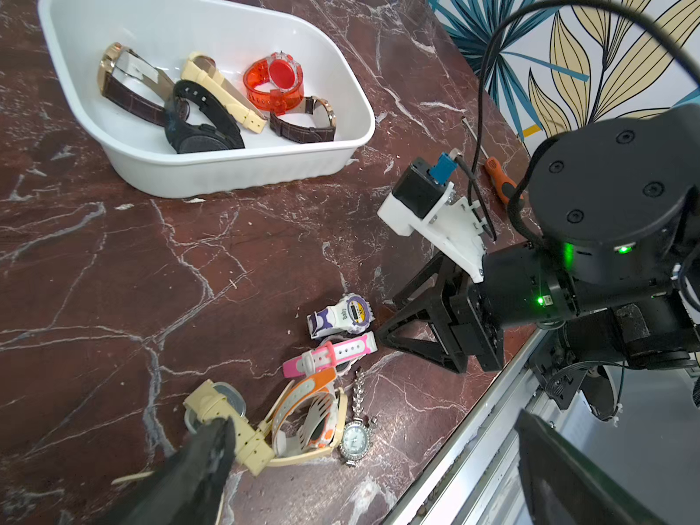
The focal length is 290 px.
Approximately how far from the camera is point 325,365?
22.6cm

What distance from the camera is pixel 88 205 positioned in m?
0.24

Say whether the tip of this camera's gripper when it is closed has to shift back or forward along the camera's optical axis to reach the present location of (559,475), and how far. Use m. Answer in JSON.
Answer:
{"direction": "back", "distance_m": 0.025}

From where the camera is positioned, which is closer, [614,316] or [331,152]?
[331,152]

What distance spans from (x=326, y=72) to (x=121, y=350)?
0.33 m

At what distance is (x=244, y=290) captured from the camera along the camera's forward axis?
262 millimetres

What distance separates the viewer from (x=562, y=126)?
22.81 inches

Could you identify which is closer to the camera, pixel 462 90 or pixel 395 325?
pixel 395 325

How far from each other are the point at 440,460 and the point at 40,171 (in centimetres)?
39.6

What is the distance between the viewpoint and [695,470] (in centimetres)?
41.3

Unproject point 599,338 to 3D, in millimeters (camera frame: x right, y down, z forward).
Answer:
(321, 91, 350)

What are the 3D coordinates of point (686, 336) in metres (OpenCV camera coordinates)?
(0.341, 0.070, 0.268)

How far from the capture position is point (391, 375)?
286 millimetres

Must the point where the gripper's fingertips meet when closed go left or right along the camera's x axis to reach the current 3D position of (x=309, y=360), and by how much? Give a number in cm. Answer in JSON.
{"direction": "left", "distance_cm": 3.9}

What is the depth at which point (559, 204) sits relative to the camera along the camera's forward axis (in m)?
0.13

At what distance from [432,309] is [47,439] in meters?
0.24

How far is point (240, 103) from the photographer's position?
0.30 m

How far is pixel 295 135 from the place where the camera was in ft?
1.08

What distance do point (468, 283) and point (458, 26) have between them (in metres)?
0.75

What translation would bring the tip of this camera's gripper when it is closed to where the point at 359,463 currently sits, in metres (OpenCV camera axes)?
(0.001, 0.106, 0.150)

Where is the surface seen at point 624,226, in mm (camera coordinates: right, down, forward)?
(113, -14, 111)

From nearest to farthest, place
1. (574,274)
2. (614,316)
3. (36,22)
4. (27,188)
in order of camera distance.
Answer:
(574,274) → (27,188) → (36,22) → (614,316)

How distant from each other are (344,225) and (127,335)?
207 mm

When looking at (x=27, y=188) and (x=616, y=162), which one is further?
(x=27, y=188)

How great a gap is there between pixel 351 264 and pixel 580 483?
0.26m

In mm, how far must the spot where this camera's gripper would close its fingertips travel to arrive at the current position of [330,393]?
121

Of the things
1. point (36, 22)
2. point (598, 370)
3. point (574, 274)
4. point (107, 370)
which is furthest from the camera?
point (598, 370)
